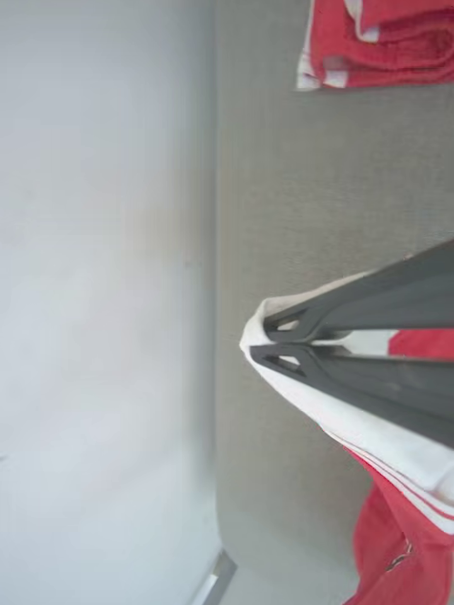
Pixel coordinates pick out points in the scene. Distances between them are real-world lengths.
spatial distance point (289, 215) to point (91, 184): 0.221 m
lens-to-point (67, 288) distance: 0.351 m
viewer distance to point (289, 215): 0.301 m
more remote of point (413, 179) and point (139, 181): point (139, 181)
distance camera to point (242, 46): 0.291 m
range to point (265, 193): 0.309 m
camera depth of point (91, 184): 0.352 m
